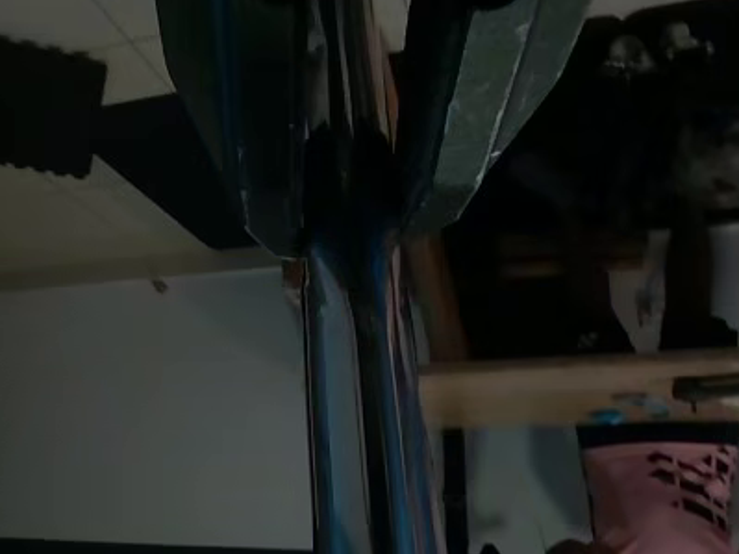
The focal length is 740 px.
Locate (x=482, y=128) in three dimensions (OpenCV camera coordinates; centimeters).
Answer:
(1.2, -1.6, 8.4)

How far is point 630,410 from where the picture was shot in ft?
4.420

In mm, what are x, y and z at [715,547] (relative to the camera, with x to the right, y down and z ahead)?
(651, 512, 1435)

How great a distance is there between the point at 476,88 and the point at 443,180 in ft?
0.057

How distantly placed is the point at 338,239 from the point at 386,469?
2.9cm

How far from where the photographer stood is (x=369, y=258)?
92 millimetres

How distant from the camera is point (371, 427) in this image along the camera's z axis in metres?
0.085

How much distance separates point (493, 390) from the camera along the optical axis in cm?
119.8

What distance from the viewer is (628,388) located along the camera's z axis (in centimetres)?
117.8

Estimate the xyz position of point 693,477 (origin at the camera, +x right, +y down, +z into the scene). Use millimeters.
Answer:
(618, 385, 1465)

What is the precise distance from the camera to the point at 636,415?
1.382 meters

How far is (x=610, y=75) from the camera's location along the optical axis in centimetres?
132.5

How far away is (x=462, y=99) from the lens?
79 mm

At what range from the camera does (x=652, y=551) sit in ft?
4.677

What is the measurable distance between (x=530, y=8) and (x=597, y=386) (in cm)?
116.2
